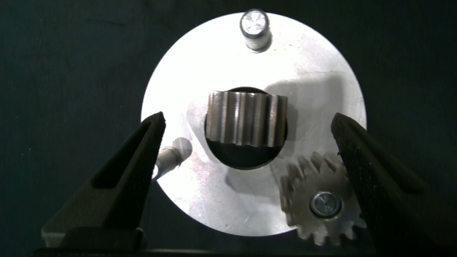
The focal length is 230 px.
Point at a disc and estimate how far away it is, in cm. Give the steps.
Pixel: (226, 195)
Edges: (180, 209), (310, 28)
Size in the image = sqrt((310 - 180)^2 + (209 - 28)^2) = 223 px
Real size: about 13.5 cm
Distance = focal length * real size / size in the image = 230 * 13.5 / 223 = 13.9 cm
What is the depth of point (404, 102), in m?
0.131
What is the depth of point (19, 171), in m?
0.180
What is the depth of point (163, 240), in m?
0.165
